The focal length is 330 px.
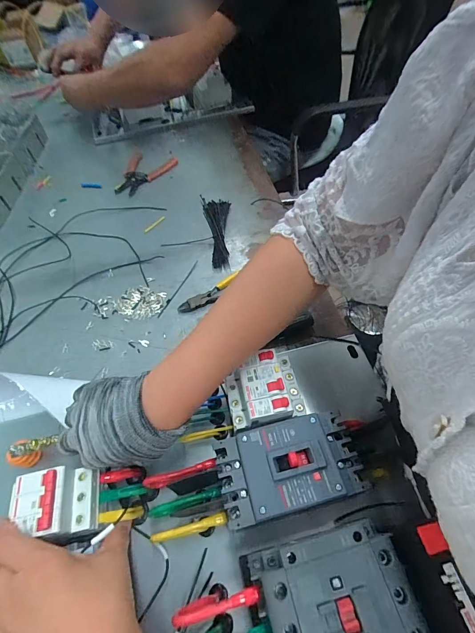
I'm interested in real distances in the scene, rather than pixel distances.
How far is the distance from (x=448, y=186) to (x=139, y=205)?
1.953ft

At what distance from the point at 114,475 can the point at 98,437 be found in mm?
67

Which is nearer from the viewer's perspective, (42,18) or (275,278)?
(275,278)

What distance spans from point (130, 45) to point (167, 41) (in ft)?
3.398

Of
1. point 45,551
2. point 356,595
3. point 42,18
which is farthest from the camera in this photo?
point 42,18

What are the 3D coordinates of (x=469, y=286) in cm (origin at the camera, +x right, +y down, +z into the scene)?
(11.6, -1.5, 16.4)

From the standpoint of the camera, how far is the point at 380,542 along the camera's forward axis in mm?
224

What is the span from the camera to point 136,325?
49.5 cm

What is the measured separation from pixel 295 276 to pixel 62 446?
27.9cm

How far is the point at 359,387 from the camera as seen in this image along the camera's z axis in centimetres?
48.8

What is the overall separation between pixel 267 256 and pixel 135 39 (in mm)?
1506

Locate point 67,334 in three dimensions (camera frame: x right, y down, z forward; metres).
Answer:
(-0.255, 0.026, 0.493)

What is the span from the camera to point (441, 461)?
173 millimetres

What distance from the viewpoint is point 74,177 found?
766mm

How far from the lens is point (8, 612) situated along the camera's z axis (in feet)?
0.791

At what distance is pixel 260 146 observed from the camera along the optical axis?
1.068 metres

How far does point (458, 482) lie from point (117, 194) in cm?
72.4

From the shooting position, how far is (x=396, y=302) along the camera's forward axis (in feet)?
0.696

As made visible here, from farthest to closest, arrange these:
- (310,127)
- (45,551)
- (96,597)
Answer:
(310,127) → (45,551) → (96,597)

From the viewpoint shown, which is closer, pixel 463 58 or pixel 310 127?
pixel 463 58

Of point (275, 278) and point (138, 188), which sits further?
point (138, 188)

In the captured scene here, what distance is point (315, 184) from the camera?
319mm

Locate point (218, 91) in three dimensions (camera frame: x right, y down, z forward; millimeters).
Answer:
(-52, -617, 900)
